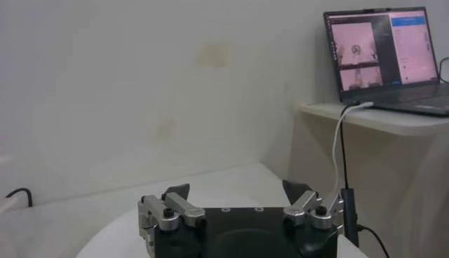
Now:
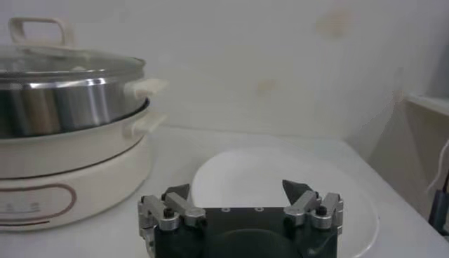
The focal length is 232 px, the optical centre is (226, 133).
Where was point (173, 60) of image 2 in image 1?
[49, 123]
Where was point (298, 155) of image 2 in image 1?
[211, 193]
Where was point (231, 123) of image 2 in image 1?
[137, 176]
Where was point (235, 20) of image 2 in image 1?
[111, 69]
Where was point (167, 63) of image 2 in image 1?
[41, 128]
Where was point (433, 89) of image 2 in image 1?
[317, 97]
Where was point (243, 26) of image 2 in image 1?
[123, 73]
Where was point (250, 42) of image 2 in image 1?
[134, 87]
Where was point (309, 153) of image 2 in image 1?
[223, 186]
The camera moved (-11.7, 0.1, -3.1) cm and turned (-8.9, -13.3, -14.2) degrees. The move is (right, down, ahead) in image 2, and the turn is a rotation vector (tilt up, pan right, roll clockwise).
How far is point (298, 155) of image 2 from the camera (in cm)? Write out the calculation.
Match in image 1: (211, 193)
Lens distortion: small
With the camera's turn undone = (211, 193) rotated by (8.9, 13.3, 14.2) degrees = (255, 157)
Shift in x = 255 - 298 = -43 px
Pixels from centre = 255 - 226 = 29 px
Depth = (focal length * move right - pixels from centre * move ahead) / shift = (232 * (-11.7) - 29 * (-3.1)) / (-43) = (-2714.4 - (-89.9)) / (-43) = -2624.5 / (-43) = 61.0 cm
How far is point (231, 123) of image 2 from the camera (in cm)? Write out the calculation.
Match in image 1: (137, 176)
Lens distortion: small
With the camera's turn undone = (137, 176) rotated by (8.9, 13.3, 14.2) degrees = (192, 123)
Shift in x = 192 - 231 = -39 px
Pixels from centre = 192 - 226 = -34 px
Depth = (focal length * move right - pixels from centre * move ahead) / shift = (232 * (-11.7) - (-34) * (-3.1)) / (-39) = (-2714.4 - 105.4) / (-39) = -2819.8 / (-39) = 72.3 cm
